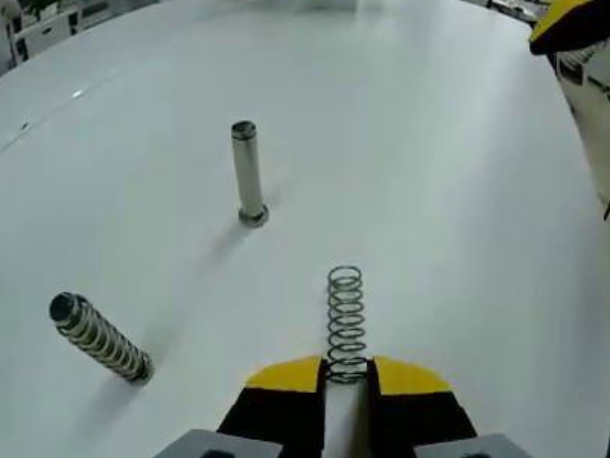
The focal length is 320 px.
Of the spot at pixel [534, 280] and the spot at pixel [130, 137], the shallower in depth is the spot at pixel [534, 280].
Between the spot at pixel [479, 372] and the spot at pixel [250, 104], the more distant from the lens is the spot at pixel [250, 104].
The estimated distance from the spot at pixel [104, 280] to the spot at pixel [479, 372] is 0.19 meters.
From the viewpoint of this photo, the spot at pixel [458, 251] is 0.17 meters away.
